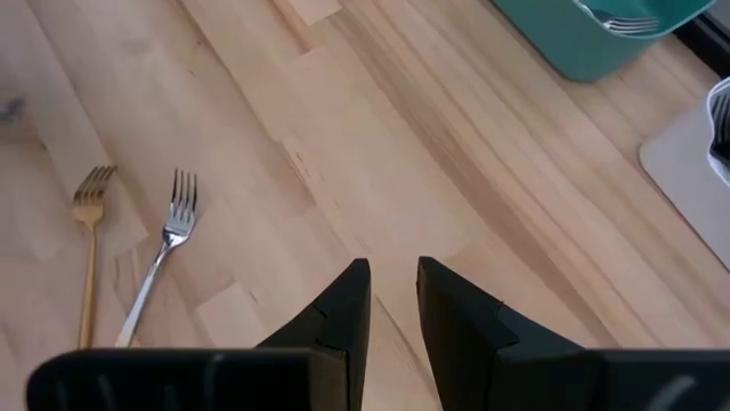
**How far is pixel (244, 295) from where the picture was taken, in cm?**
About 30.8cm

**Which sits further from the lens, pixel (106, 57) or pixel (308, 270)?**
Pixel (106, 57)

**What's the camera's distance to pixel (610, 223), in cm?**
About 31.7cm

